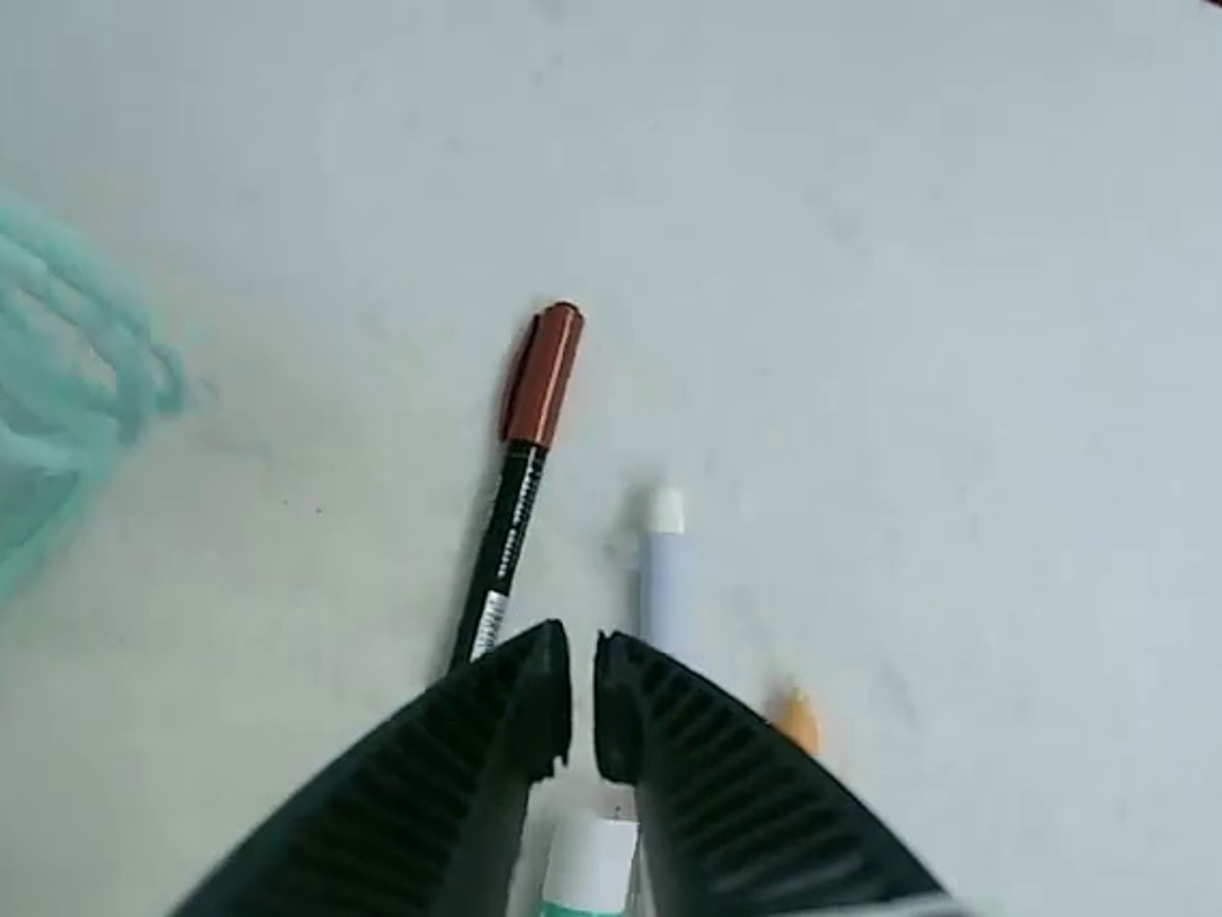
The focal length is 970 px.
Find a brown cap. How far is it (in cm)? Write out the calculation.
Location: (542, 364)
Opposite edges: (523, 439), (559, 302)
Size in the image = √((559 - 523)² + (439 - 302)²) = 142 px
True size ≈ 3.9 cm
Depth = focal length · true size / size in the image = 970 · 3.9 / 142 = 26.6 cm
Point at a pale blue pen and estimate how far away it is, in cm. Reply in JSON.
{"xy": [666, 574], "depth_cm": 25.8}
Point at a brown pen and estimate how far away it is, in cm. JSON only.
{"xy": [529, 417], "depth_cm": 25.2}
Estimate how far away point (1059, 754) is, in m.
0.265
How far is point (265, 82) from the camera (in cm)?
27.6
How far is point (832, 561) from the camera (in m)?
0.268
